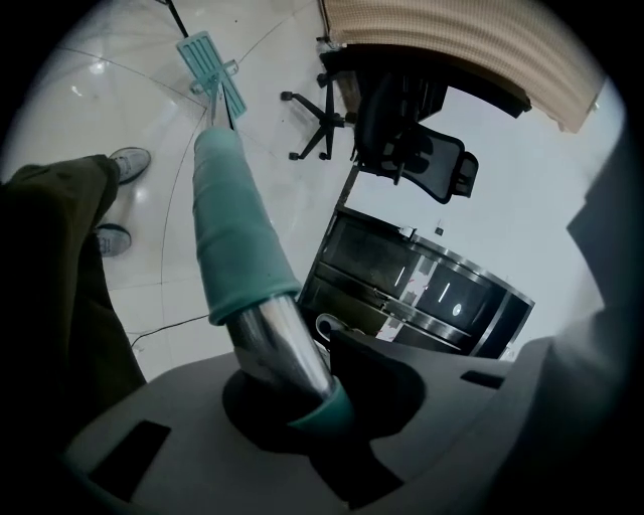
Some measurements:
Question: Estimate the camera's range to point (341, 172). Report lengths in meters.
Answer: 1.572

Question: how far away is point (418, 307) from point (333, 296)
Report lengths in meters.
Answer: 1.106

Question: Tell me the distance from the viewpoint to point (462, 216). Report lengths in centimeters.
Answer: 133.2

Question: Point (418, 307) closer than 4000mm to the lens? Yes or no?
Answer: yes

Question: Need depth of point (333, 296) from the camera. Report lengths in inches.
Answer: 80.1

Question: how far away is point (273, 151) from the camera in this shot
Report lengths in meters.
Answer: 0.714

